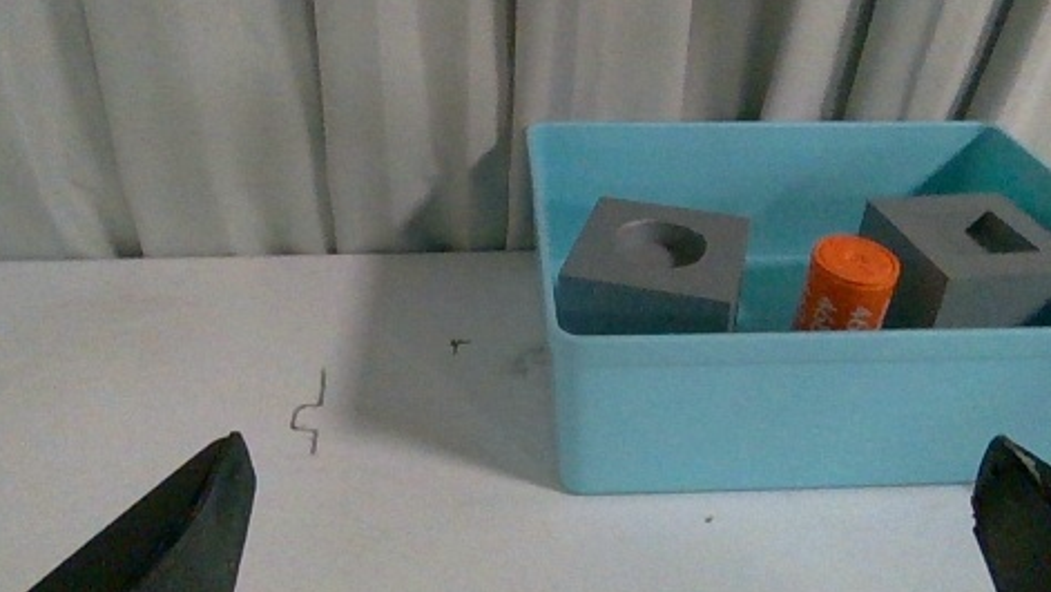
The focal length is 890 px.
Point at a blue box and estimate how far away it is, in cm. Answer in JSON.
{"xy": [766, 403], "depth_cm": 40.3}
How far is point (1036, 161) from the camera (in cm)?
55.1
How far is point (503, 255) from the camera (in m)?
0.636
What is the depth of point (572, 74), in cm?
55.6
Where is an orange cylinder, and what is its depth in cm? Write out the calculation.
Location: (855, 269)
Endpoints: (808, 277), (888, 297)
Apparent size = sqrt((888 - 808)^2 + (297 - 277)^2) = 82 px
True size: about 4.0 cm
Depth = focal length * true size / apparent size = 890 * 4.0 / 82 = 43.4 cm
